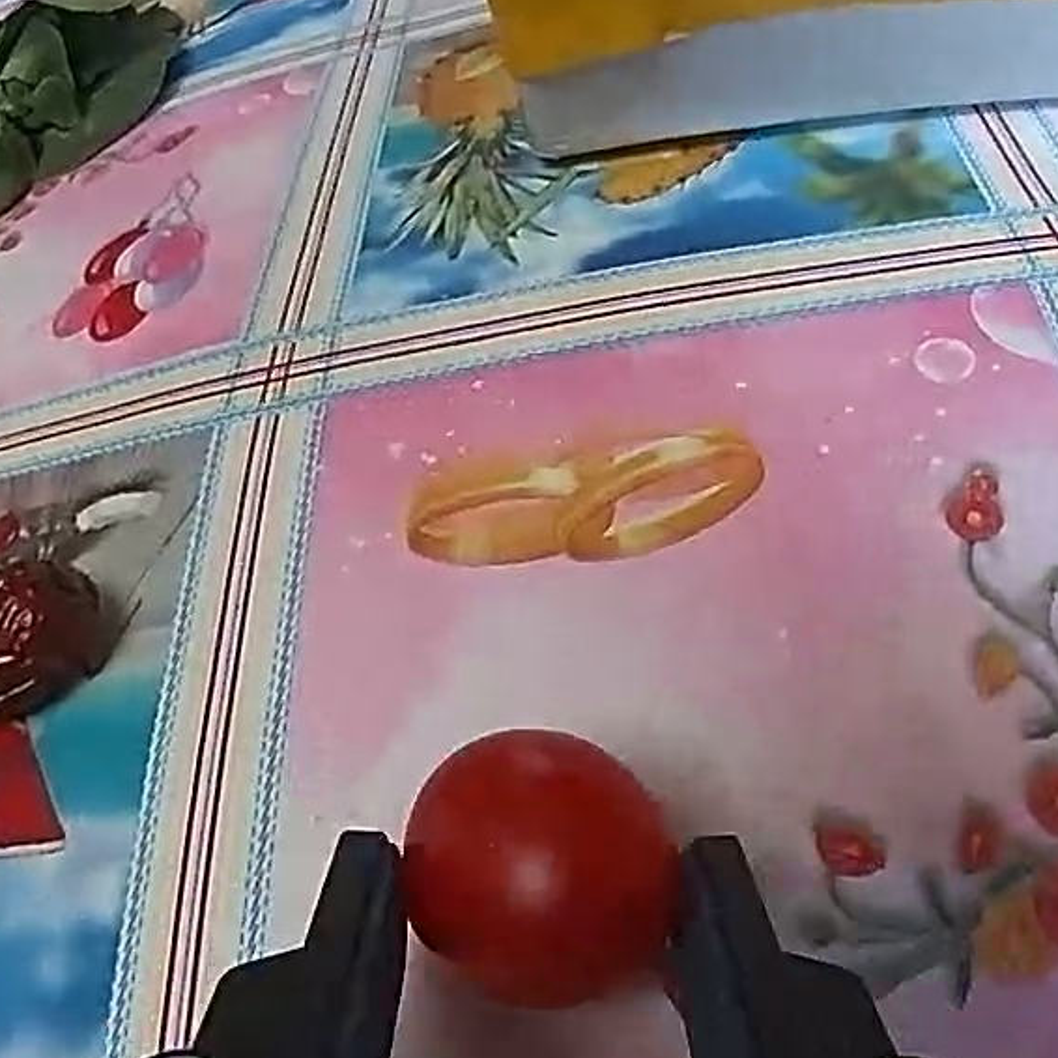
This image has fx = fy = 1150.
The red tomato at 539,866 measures 1 inch across.
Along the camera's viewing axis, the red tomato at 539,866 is 4 inches out.
